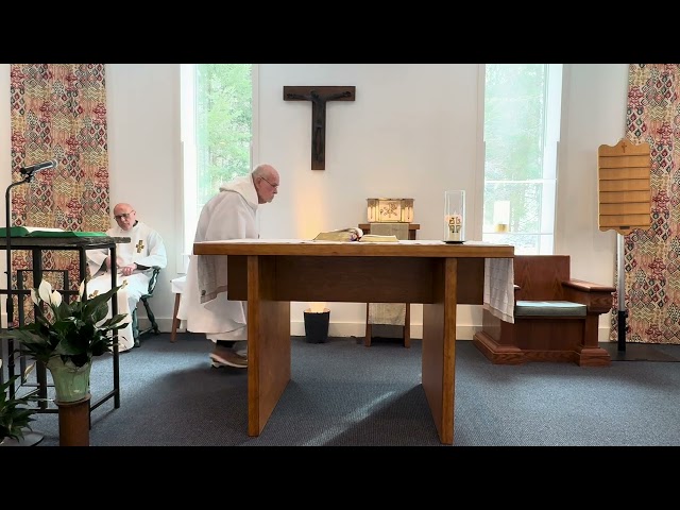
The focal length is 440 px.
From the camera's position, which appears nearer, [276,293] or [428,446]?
[428,446]

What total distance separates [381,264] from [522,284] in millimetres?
2080

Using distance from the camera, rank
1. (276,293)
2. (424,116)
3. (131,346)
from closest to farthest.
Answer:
(276,293)
(131,346)
(424,116)

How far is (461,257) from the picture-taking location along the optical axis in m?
2.29

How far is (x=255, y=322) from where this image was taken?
7.25 feet

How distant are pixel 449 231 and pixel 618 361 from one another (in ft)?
8.12

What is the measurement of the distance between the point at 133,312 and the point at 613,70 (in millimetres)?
5085

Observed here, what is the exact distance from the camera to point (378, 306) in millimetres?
4133

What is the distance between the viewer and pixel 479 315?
173 inches

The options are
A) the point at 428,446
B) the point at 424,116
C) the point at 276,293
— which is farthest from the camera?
the point at 424,116

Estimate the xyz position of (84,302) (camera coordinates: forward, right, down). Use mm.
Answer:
(2002, -1168, 216)

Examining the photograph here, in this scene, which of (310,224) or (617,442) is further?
(310,224)

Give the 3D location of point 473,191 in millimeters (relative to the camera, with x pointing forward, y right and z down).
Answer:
(4371, 1331, -631)

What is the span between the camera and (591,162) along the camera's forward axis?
14.2 ft

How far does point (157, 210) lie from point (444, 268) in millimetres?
3442

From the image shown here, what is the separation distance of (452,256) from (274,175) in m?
1.72

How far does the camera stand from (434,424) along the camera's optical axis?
7.82 ft

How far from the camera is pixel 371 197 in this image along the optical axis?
14.6 feet

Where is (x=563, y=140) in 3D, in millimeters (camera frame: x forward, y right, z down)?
(4320, 2206, -1126)

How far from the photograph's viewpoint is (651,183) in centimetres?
420

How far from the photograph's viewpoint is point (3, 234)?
7.32 feet

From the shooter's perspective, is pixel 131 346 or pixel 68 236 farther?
pixel 131 346

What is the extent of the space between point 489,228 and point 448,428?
2.81 m
